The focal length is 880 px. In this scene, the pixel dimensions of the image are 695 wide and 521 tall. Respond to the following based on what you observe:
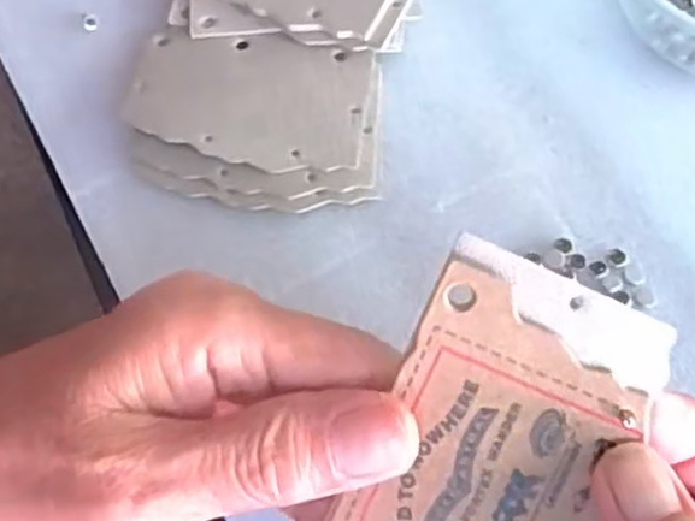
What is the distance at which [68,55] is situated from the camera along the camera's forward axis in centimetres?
32.7

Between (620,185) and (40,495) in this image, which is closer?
(40,495)

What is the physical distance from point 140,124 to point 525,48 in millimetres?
144

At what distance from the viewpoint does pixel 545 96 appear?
0.315m

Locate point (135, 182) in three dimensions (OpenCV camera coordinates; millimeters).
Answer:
(-73, -27, 308)

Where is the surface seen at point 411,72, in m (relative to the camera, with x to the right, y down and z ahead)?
(0.024, -0.069, 0.318)

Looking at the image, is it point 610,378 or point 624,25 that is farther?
point 624,25

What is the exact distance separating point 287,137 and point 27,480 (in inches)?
5.83

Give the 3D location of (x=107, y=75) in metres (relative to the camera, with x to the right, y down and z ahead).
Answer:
(-0.087, -0.068, 0.321)

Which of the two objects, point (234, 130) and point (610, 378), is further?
point (234, 130)

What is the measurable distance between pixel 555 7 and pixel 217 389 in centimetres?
21.3

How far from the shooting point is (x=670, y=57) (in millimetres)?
311

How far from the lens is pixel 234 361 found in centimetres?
19.7

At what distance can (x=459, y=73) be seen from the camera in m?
0.318

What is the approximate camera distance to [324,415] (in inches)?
7.46

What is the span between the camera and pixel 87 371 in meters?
0.195

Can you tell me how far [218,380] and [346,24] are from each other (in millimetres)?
163

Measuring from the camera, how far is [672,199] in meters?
0.296

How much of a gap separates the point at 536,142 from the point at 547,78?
0.095 ft

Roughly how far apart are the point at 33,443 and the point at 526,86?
208 mm

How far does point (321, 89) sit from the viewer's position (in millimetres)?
310
